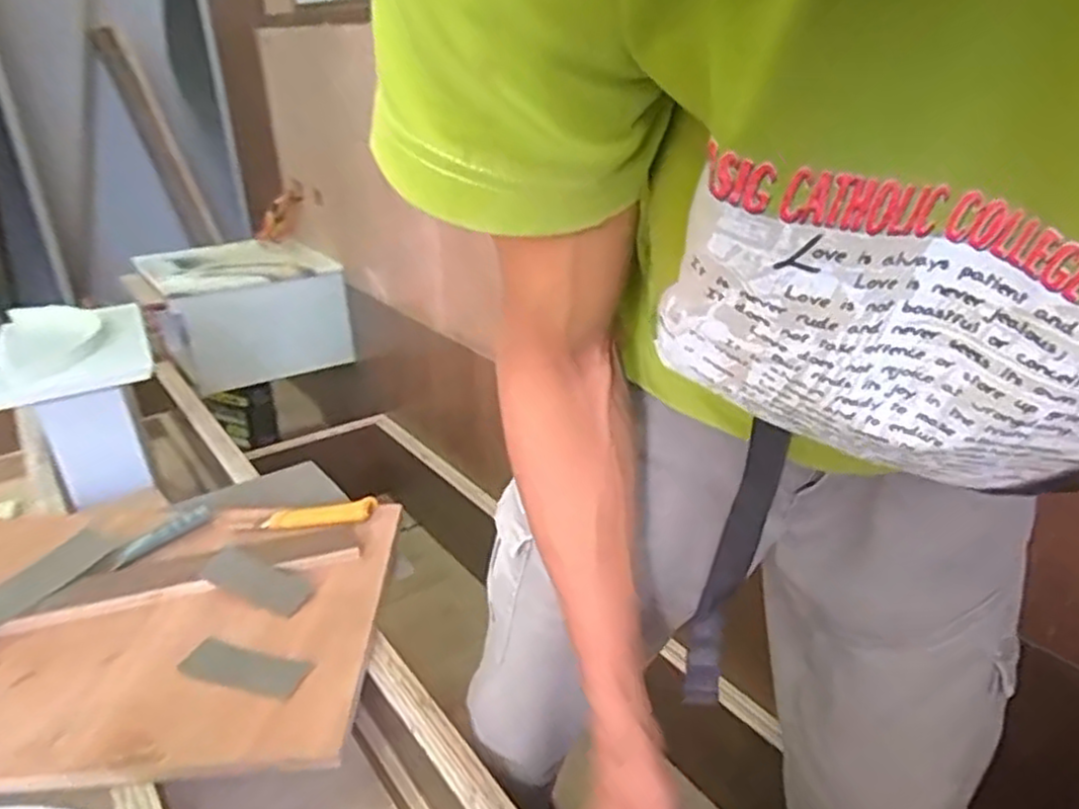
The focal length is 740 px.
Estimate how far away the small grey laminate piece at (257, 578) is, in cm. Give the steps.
Edge pixels: (207, 561), (306, 602)
Actual span: about 13.2 cm
Apparent span = sqrt((306 - 207)^2 + (602 - 561)^2) = 107 px
Depth = focal length * actual span / apparent span = 740 * 13.2 / 107 = 91.3 cm
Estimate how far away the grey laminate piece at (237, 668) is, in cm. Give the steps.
Edge pixels: (187, 655), (302, 682)
Actual span: about 12.6 cm
Apparent span = sqrt((302 - 187)^2 + (682 - 655)^2) = 118 px
Depth = focal length * actual span / apparent span = 740 * 12.6 / 118 = 79.0 cm
